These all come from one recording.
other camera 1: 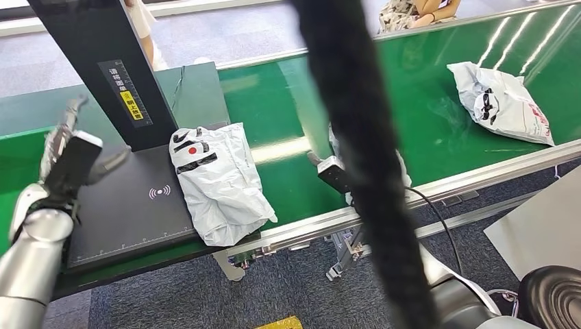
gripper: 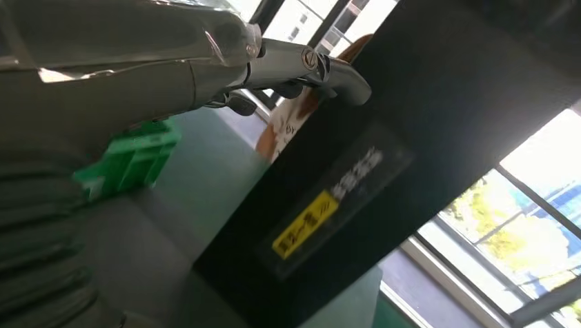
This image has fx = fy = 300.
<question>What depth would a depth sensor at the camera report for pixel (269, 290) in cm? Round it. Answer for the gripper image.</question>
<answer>33 centimetres</answer>
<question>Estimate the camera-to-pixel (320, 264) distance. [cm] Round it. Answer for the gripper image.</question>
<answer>30 centimetres</answer>
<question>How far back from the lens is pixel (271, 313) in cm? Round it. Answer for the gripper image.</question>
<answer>34 centimetres</answer>
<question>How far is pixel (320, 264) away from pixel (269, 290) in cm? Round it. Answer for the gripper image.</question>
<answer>7 centimetres</answer>
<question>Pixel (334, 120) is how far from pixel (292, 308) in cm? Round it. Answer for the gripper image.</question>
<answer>21 centimetres</answer>
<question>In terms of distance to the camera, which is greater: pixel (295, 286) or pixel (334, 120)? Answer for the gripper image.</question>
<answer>pixel (295, 286)</answer>
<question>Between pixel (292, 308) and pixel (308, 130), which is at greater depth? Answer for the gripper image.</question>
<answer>pixel (292, 308)</answer>
